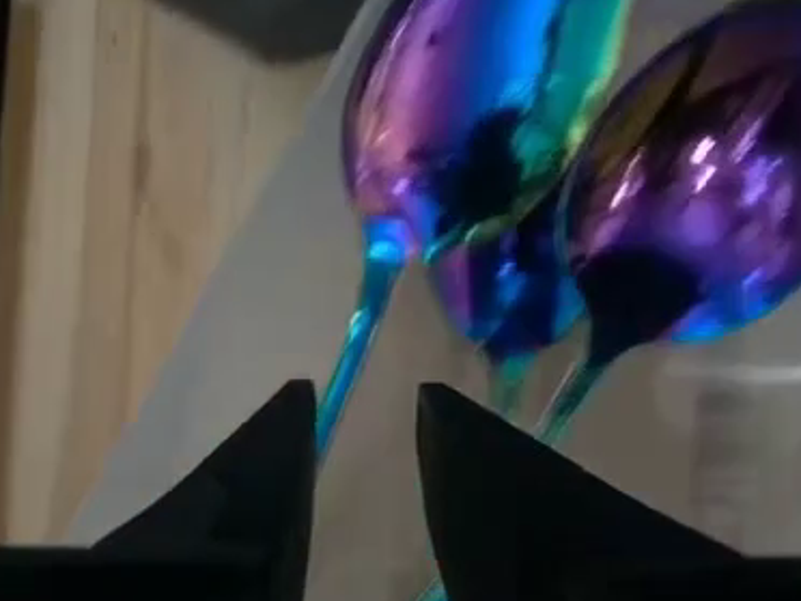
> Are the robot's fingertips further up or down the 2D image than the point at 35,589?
In the 2D image, the robot's fingertips appear further up.
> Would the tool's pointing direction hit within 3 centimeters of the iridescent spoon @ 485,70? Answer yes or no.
No.
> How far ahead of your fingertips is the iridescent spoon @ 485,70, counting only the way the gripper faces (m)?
0.030 meters along the approach axis.
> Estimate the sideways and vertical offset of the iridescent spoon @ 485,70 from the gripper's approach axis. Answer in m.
Move the gripper 0.019 meters to the right and 0.052 meters up.
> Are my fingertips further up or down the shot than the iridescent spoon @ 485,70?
In the shot, the fingertips appear further down.
